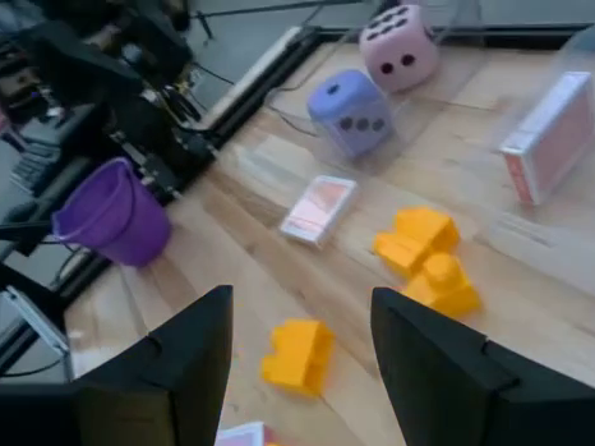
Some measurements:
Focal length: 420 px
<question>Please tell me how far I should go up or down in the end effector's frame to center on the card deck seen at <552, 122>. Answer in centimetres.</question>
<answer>2.2 centimetres up</answer>
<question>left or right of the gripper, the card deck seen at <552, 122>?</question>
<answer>right</answer>
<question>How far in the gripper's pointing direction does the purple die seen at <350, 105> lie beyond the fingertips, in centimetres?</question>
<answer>approx. 41.8 centimetres</answer>
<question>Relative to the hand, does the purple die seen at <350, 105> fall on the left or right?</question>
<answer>right</answer>
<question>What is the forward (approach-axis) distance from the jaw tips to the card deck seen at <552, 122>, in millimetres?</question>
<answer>approx. 242 millimetres</answer>
